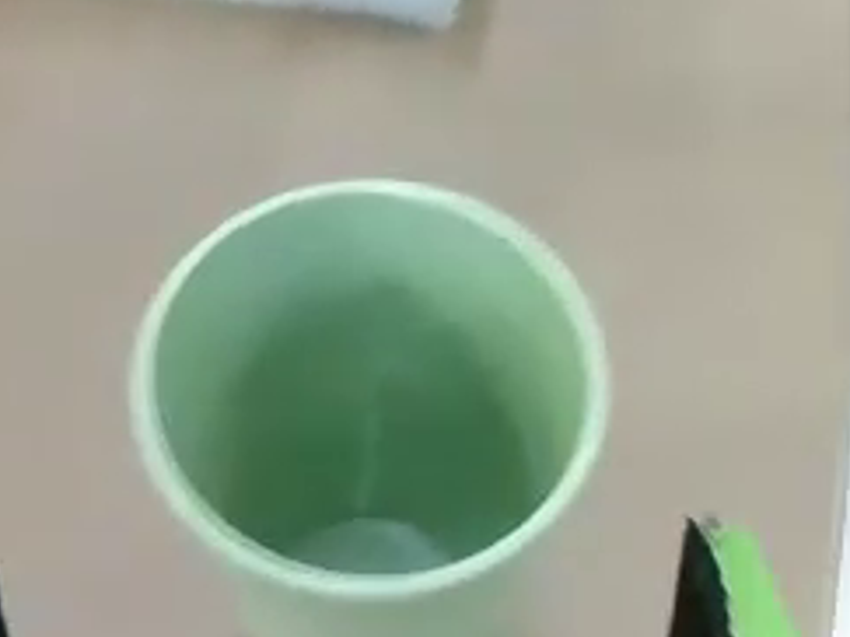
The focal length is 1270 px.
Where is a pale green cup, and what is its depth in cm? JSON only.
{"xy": [365, 432], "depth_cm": 33.0}
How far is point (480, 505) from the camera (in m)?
0.333
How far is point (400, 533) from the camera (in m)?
0.372
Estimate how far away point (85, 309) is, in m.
0.435
